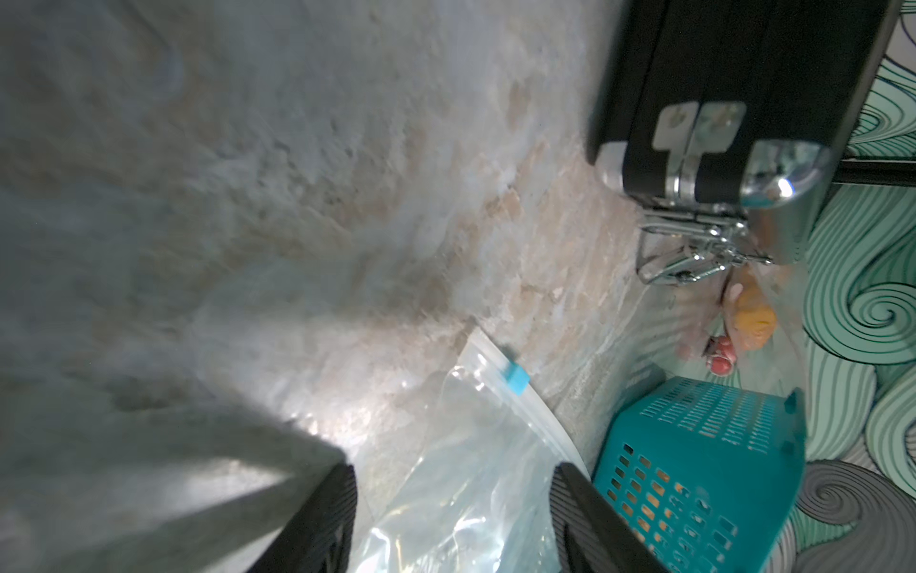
1. Is the gripper to the left of the flat zipper bag located at <476, 446> in the image?
Yes
2. How far does the hand need to go straight ahead to be even with the flat zipper bag located at <476, 446> (centimetres)?
3.7 cm
